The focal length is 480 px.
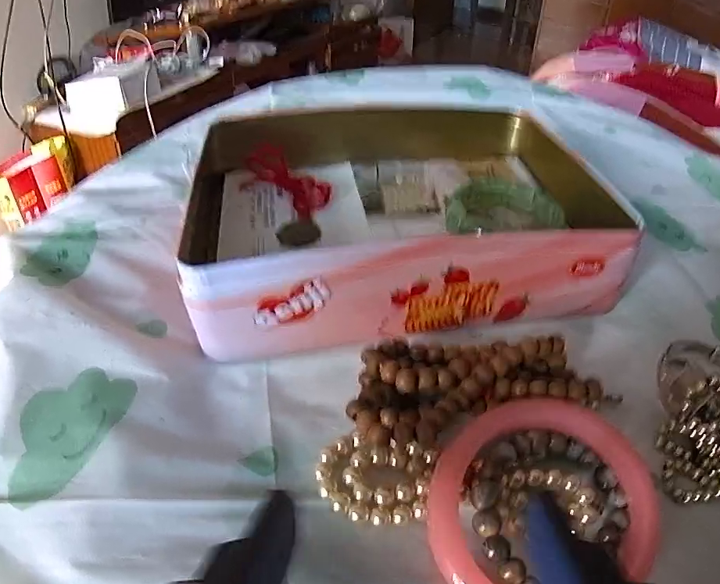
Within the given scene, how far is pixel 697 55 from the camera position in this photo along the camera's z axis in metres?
0.973

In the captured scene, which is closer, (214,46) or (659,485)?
(659,485)

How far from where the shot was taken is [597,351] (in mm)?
192

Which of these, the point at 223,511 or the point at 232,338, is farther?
the point at 232,338

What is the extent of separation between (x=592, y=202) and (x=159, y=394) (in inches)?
8.68

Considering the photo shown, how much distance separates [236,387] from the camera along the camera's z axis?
0.177 m

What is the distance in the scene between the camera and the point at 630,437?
15.8 cm

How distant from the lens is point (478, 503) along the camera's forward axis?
131 millimetres

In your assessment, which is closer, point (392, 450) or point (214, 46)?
point (392, 450)

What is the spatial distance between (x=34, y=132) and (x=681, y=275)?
1525 millimetres

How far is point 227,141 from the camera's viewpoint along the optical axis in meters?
0.271

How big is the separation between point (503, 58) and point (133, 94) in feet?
9.380

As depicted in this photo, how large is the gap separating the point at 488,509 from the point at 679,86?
92.9cm

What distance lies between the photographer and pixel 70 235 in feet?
0.790

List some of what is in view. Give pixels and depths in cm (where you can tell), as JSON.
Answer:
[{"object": "green bangle", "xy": [501, 205]}, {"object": "pearl bracelet", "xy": [374, 478]}, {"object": "open pink tin", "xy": [405, 299], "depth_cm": 18.3}]

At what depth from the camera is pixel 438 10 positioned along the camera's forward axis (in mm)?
3232

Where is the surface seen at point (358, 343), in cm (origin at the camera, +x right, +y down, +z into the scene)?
(-0.1, 2.1, 19.3)

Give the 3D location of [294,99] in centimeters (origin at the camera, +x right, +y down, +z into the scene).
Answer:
(-5.8, -16.5, 38.5)
